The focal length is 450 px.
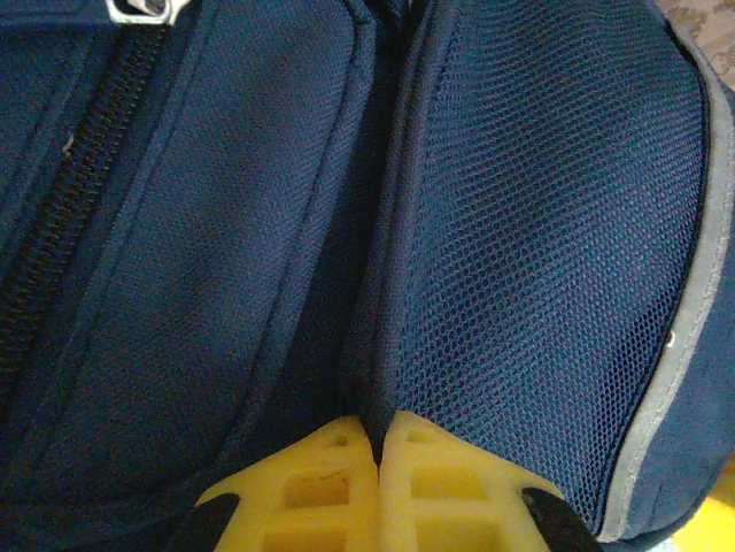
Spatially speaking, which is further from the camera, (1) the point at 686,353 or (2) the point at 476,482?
(1) the point at 686,353

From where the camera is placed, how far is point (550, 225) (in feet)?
0.330

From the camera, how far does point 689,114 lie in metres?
0.119

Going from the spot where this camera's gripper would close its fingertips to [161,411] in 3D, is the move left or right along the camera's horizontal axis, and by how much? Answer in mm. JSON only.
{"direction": "left", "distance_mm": 43}

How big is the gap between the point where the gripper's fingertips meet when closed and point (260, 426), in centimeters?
2.6

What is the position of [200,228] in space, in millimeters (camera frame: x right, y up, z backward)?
(-36, 10, -93)

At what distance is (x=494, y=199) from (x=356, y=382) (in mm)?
50

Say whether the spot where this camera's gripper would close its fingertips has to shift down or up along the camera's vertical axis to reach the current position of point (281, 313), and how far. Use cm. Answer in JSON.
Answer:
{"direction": "up", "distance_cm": 2.7}

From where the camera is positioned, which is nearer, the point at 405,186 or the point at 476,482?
the point at 476,482

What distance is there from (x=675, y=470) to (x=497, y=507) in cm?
11.3

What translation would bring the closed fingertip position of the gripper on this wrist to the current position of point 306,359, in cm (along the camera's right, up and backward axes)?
(-1.7, 1.6, -0.7)

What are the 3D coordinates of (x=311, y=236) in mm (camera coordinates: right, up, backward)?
(-13, 9, -98)

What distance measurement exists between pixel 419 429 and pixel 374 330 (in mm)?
20

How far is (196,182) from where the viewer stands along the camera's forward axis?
0.094m

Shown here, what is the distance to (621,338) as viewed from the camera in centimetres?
11.0

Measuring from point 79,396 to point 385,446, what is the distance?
0.192 ft

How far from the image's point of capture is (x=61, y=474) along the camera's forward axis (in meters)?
0.082

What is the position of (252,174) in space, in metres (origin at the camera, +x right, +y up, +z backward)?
(-0.025, 0.022, -0.095)

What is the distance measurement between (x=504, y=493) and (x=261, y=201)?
7.0 cm

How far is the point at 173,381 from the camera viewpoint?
0.291ft

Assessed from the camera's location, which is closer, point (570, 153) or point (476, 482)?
point (476, 482)

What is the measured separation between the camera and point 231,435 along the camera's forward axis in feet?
0.301

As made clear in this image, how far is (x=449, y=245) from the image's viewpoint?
0.316 ft

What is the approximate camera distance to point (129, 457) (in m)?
0.086

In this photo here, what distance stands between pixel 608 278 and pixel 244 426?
0.090 meters

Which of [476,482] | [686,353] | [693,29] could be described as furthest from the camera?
[693,29]

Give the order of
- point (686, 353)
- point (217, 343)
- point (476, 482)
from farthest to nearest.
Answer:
point (686, 353) → point (217, 343) → point (476, 482)
